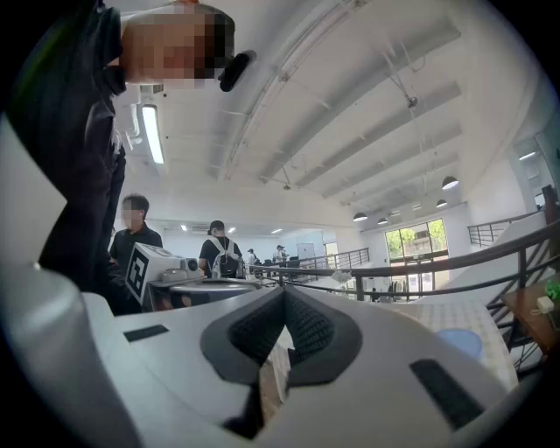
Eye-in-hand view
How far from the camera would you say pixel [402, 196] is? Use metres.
5.113 m

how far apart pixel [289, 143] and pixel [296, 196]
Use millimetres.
2225 mm

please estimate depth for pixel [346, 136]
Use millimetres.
2729 mm

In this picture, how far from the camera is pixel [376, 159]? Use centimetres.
342.9 cm

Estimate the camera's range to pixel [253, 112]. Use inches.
66.0 in

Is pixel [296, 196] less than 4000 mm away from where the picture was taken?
no

